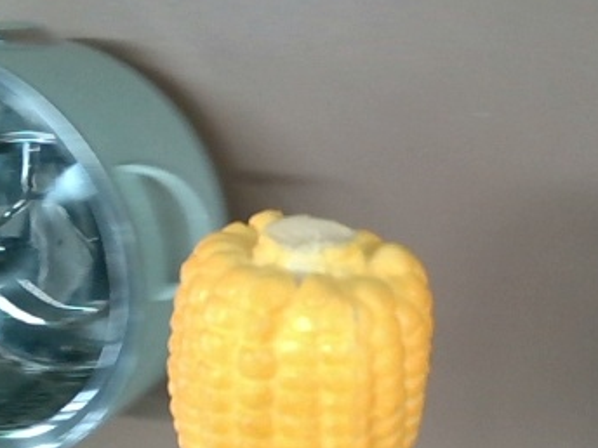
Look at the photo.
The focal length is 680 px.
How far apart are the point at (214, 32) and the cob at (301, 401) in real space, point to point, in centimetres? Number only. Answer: 36.6
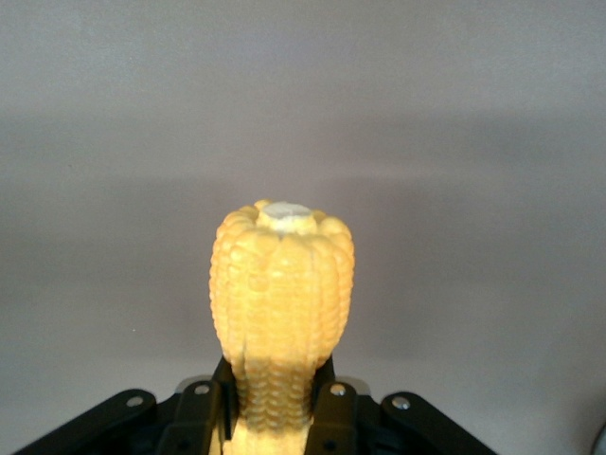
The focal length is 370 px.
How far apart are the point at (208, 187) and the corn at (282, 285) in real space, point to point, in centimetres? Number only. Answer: 17.7
